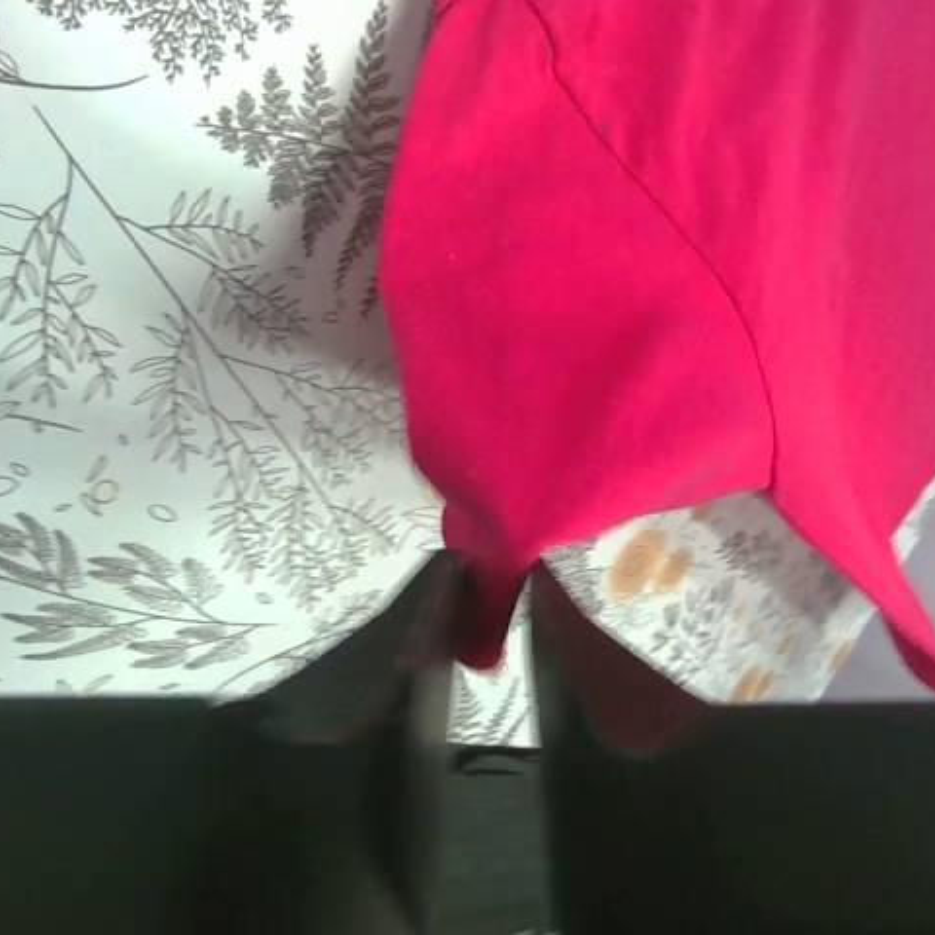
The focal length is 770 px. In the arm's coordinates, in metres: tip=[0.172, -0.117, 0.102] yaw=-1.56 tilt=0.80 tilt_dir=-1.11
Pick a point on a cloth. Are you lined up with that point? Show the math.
Cloth: pixel (713, 248)
Where the gripper would land if lowered straight down: (263, 410)
Gap right in the image ≈ 0.191 m
Gap up in the image ≈ 0.010 m
Image right, in the arm's axes = (cos(yaw), sin(yaw)) = (cos(-1.56), sin(-1.56)) = (0.011, -1.000)
Image up, in the arm's axes = (-sin(yaw), cos(yaw)) = (1.000, 0.011)
Move = gap right · image right + gap up · image up = 0.191 · (0.011, -1.000) + 0.010 · (1.000, 0.011) = (0.012, -0.191) m
Goal = tip + move = (0.172, -0.117) + (0.012, -0.191) = (0.184, -0.308) m
Distance to move = √(0.012² + (-0.191)²) = 0.191 m
Lined up (within 0.02 m)? 0.191 ≥ 0.02, so no
